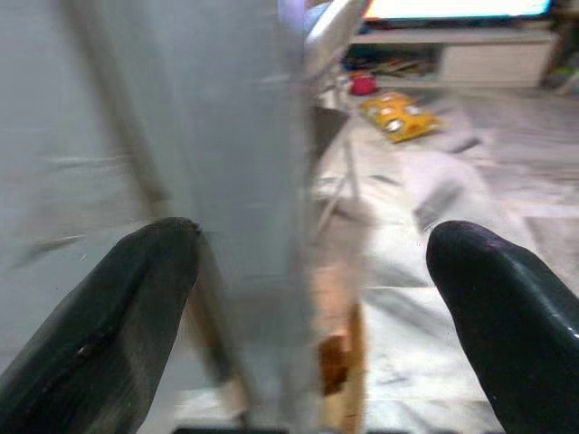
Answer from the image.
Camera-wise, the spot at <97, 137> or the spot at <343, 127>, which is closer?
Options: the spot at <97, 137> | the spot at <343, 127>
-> the spot at <97, 137>
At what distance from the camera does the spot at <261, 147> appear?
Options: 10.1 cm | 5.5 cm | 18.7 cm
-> 10.1 cm
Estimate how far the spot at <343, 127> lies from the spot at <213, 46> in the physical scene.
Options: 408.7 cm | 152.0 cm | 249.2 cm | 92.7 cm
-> 92.7 cm
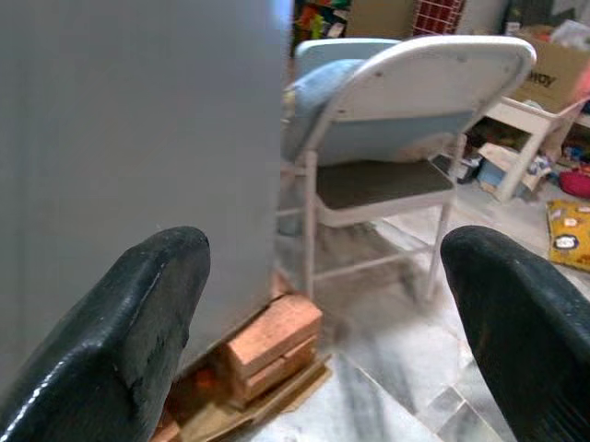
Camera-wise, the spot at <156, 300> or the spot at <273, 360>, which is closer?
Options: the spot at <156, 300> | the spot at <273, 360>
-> the spot at <156, 300>
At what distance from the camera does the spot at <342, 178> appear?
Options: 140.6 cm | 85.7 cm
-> 85.7 cm
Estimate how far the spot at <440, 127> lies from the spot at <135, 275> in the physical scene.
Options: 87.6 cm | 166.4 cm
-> 87.6 cm
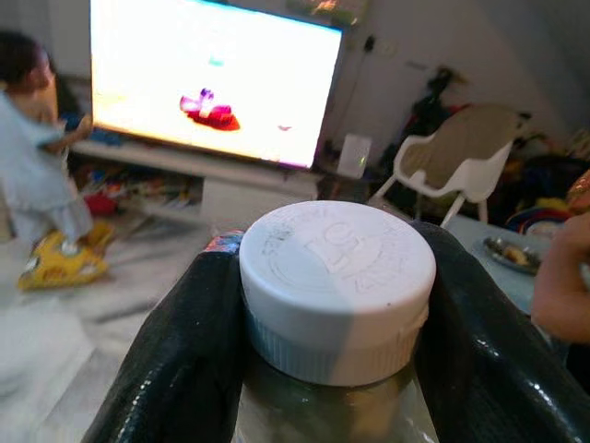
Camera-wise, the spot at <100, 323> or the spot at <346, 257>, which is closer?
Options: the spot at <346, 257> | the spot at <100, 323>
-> the spot at <346, 257>
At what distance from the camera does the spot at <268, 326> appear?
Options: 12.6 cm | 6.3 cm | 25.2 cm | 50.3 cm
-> 6.3 cm
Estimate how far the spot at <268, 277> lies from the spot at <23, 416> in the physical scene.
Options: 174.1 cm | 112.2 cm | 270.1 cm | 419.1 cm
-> 112.2 cm
